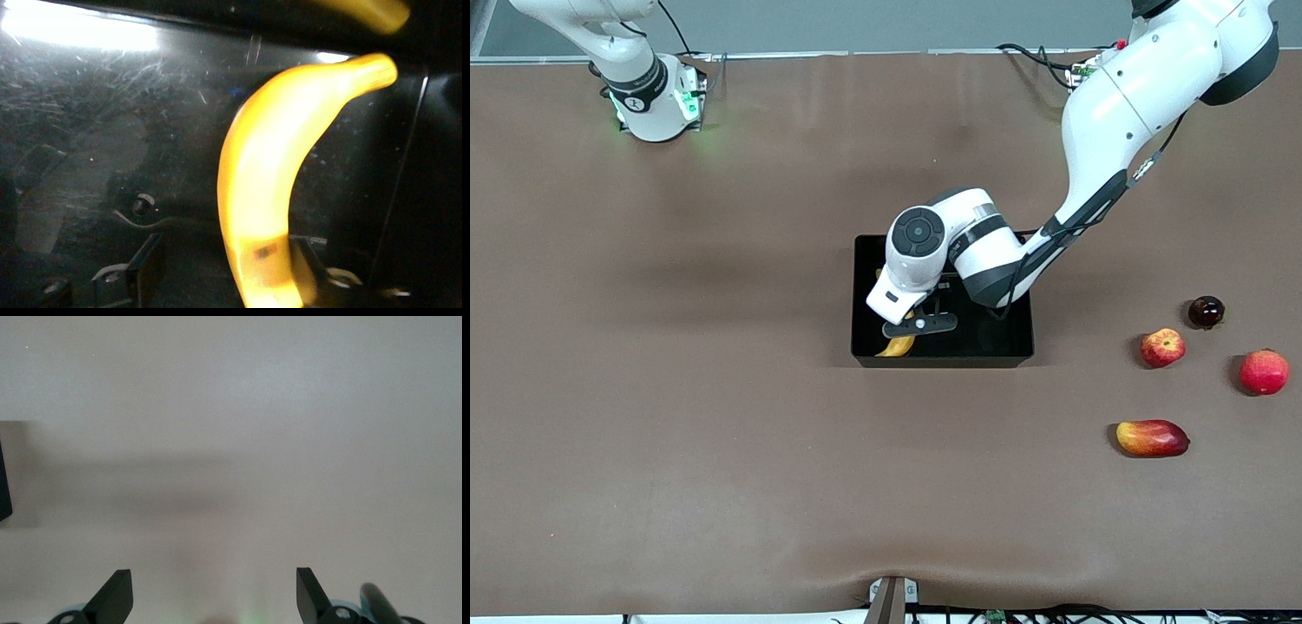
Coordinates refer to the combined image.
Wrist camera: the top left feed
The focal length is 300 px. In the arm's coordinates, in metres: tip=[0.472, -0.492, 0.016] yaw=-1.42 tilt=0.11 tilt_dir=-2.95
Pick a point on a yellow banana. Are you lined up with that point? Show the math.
Yellow banana: pixel (276, 181)
Going straight down, the gripper lands at: (229, 257)
Offset right in the picture ~ 0.025 m
Offset up in the picture ~ 0.050 m
Picture right, in the arm's axes = (cos(yaw), sin(yaw)) = (cos(-1.42), sin(-1.42)) = (0.150, -0.989)
Picture up, in the arm's axes = (-sin(yaw), cos(yaw)) = (0.989, 0.150)
Move = offset right * picture right + offset up * picture up = 0.025 * (0.150, -0.989) + 0.050 * (0.989, 0.150) = (0.053, -0.017) m
Target = tip + move = (0.472, -0.492) + (0.053, -0.017) = (0.525, -0.509) m
Distance to move = sqrt(0.053**2 + (-0.017)**2) = 0.056 m
Lined up (within 0.02 m)? 0.056 >= 0.02, so no
